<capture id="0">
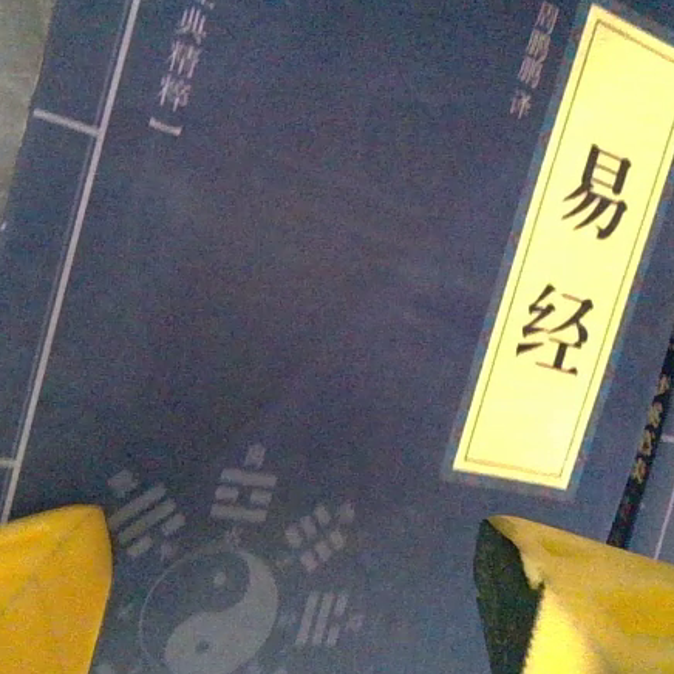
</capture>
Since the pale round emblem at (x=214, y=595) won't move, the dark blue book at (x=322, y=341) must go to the left in the image to meet it.
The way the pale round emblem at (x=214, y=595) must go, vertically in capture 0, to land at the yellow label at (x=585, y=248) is up.
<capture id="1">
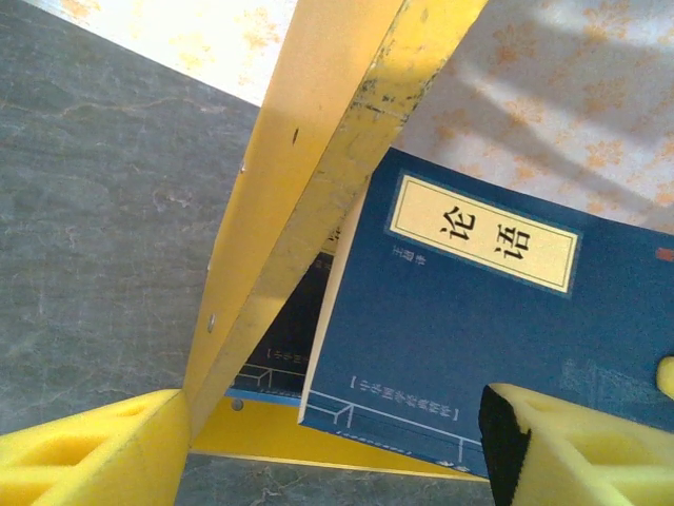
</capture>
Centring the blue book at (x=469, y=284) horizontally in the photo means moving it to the left.
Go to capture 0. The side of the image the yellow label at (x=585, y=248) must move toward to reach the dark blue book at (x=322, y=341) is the left.
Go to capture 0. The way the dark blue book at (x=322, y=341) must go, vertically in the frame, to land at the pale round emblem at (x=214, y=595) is down.
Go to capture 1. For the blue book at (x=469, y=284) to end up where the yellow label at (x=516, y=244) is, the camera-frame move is 26 mm to the right, 18 mm up and 10 mm forward.
